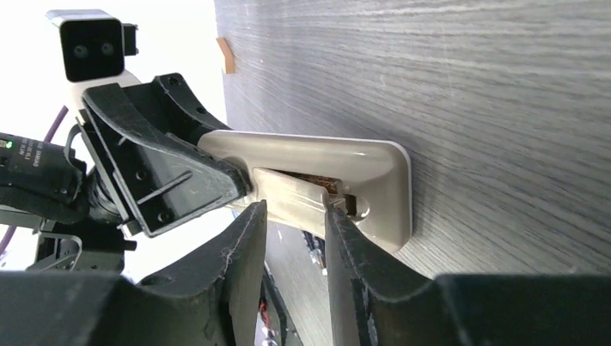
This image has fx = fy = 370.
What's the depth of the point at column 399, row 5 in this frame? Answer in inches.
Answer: 5.8 inches
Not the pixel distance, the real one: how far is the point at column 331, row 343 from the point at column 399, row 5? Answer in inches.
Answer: 10.5 inches
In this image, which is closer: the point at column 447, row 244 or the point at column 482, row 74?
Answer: the point at column 482, row 74
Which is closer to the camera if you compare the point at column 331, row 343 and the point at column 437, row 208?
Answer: the point at column 437, row 208
